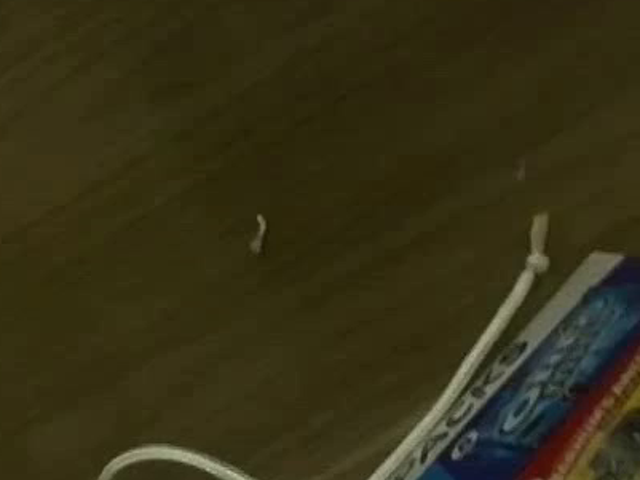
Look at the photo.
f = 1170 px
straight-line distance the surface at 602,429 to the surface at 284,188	0.189 m
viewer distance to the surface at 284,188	0.519 m
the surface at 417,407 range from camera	0.538 m
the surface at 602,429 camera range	0.392 m
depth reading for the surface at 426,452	0.515 m
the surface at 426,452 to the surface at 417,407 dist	0.029 m
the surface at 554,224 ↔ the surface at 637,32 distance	0.090 m
